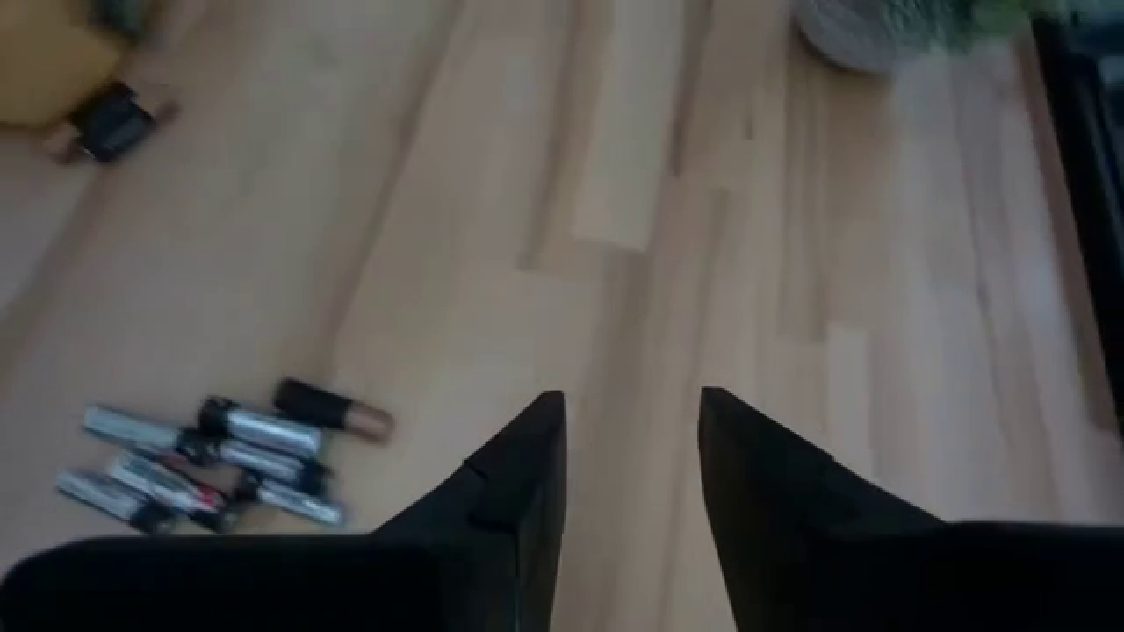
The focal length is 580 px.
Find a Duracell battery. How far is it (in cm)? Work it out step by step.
Location: (306, 402)
Edges: (276, 393), (391, 432)
Size in pixels = √((391 - 276)² + (432 - 393)²) = 121 px
Real size ≈ 5.0 cm
Distance = focal length × real size / size in pixels = 580 × 5.0 / 121 = 24.0 cm
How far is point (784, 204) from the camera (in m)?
0.316
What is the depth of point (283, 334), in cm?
25.4
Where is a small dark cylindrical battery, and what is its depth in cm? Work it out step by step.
Location: (92, 488)
Edges: (62, 473), (172, 527)
Size in pixels = √((172 - 62)² + (527 - 473)²) = 123 px
Real size ≈ 4.8 cm
Distance = focal length × real size / size in pixels = 580 × 4.8 / 123 = 22.6 cm
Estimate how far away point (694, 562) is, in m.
0.238
